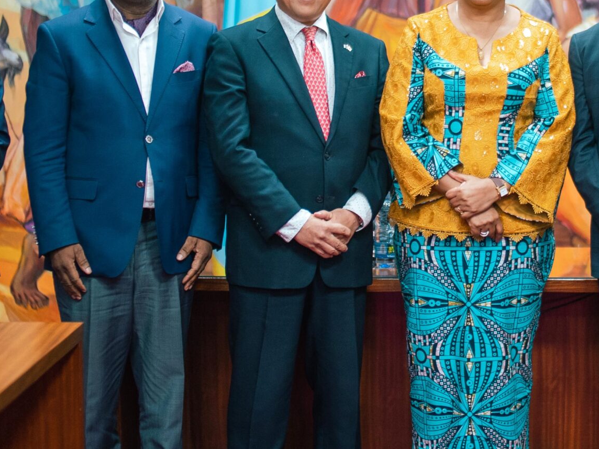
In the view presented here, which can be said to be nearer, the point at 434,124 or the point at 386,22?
the point at 434,124

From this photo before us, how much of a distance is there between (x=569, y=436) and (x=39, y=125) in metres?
1.86

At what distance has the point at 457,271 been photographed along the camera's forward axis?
2864 mm

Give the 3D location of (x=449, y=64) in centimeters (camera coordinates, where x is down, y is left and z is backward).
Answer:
(-44, -41, -282)

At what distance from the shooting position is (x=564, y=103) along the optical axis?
286cm

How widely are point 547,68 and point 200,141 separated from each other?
103 cm

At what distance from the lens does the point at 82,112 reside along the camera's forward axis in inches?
120

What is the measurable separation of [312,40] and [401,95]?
1.06 ft

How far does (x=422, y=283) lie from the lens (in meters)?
2.90

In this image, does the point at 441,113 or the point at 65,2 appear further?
the point at 65,2

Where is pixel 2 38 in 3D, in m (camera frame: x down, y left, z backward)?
(-0.83, 1.30, -4.79)

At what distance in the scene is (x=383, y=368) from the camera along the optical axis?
3344 millimetres

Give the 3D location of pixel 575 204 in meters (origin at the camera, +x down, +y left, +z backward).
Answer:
(-0.08, -1.23, -4.57)

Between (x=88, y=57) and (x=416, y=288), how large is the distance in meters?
1.14

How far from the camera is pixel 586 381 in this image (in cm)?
325

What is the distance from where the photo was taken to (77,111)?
3071 millimetres

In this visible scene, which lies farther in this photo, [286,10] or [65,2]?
[65,2]

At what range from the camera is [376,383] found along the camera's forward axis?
3346 millimetres

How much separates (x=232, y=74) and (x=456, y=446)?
121 centimetres

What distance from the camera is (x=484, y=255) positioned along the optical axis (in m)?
2.85

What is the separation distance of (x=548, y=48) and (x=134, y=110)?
3.89 ft
